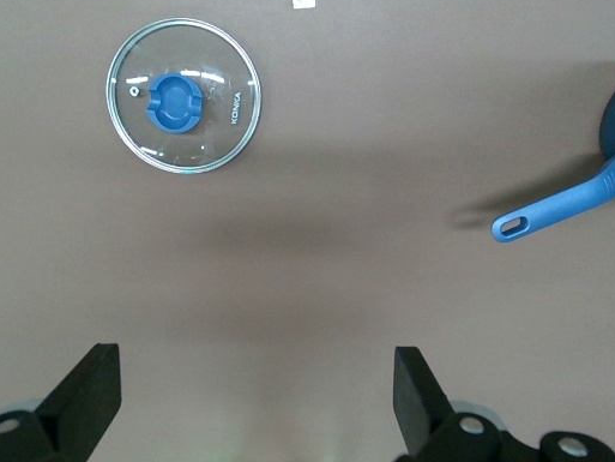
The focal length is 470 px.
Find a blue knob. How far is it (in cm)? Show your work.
Location: (174, 111)
Edges: (174, 73), (174, 132)
Size in the image = 132 - 73 = 59 px
True size ~ 6.0 cm
Depth = focal length * true size / size in the image = 470 * 6.0 / 59 = 47.8 cm
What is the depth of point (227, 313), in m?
0.593
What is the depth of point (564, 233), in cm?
57.4
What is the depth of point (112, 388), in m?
0.145
